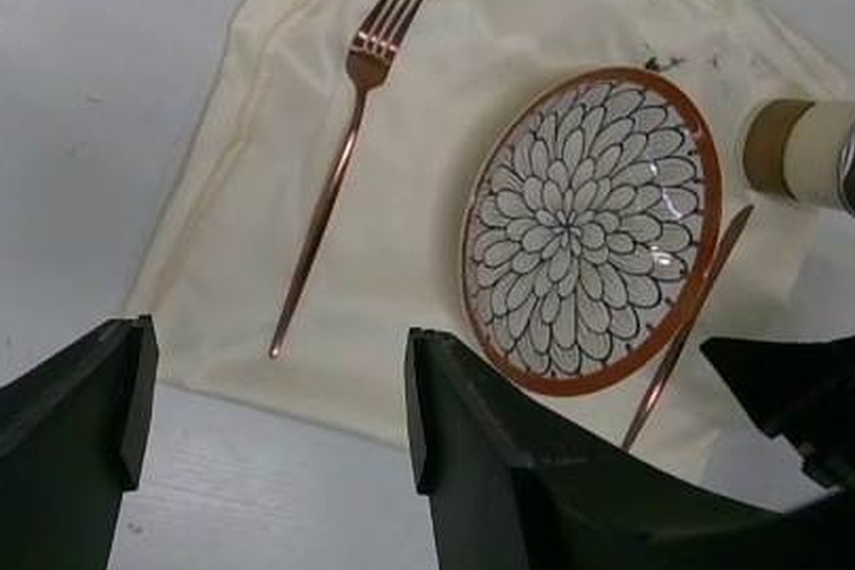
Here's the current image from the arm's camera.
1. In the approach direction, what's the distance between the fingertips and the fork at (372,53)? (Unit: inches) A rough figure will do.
Around 11 in.
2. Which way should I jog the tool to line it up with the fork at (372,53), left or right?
Right.
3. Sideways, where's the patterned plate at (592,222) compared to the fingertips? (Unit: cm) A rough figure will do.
19 cm to the right.
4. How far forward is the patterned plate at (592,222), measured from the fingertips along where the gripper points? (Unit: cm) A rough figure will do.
Around 27 cm.
